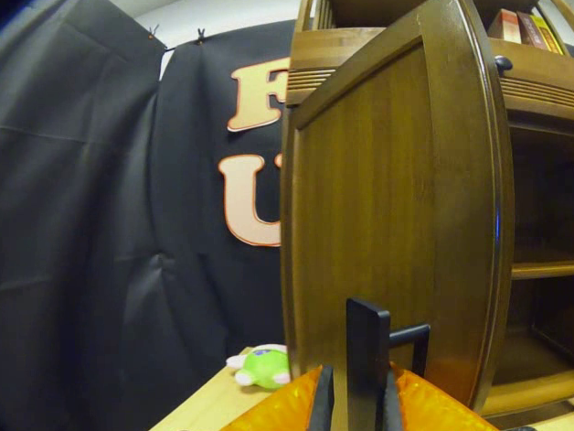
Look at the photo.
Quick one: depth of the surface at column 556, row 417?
0.22 m
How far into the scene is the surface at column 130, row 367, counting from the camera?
0.70 m
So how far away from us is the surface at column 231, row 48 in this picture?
1.03 m
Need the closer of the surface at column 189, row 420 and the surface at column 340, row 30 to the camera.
the surface at column 340, row 30
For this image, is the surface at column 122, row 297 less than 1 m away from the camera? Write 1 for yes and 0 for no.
1
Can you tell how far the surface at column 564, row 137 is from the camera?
0.26 m
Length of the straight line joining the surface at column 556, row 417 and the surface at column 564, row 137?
0.57 m
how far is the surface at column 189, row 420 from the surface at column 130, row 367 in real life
0.39 m
